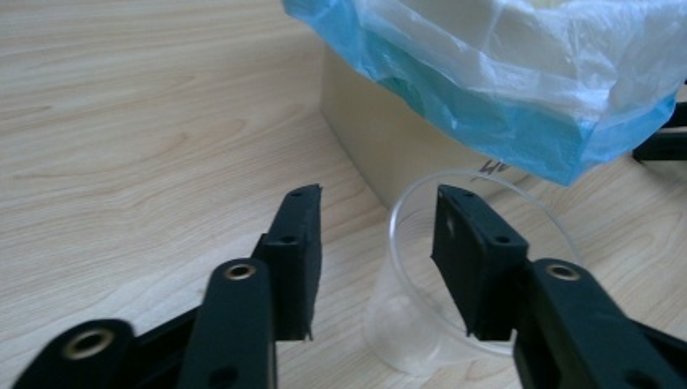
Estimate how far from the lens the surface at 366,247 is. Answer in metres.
0.221 m

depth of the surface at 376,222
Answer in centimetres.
23.3 cm

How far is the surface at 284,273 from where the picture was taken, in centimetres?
7.6 cm

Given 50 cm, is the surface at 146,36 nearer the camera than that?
yep

